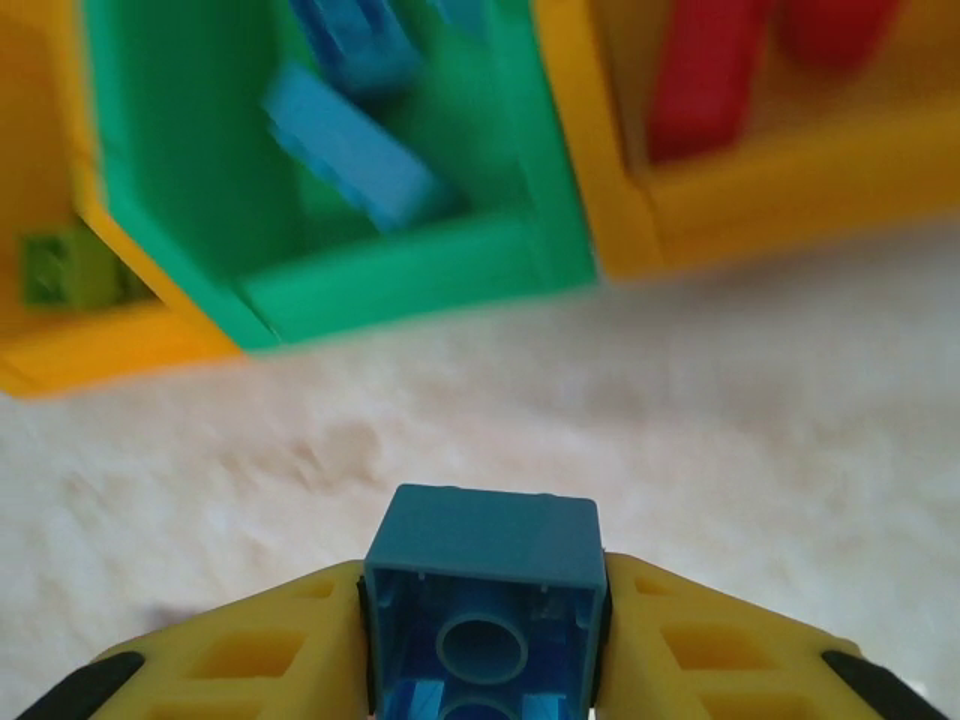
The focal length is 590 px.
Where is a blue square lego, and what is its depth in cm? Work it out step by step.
Location: (488, 581)
Opposite edges: (369, 603), (602, 603)
Apparent size = 602 - 369 = 233 px
True size ≈ 3.0 cm
Distance = focal length * true size / apparent size = 590 * 3.0 / 233 = 7.6 cm
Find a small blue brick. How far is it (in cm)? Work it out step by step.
Location: (345, 149)
Opposite edges: (273, 86), (429, 220)
Apparent size = sqrt((429 - 273)^2 + (220 - 86)^2) = 206 px
True size ≈ 6.8 cm
Distance = focal length * true size / apparent size = 590 * 6.8 / 206 = 19.5 cm
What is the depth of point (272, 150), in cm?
21.1
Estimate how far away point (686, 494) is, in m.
0.19
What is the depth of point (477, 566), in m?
0.08
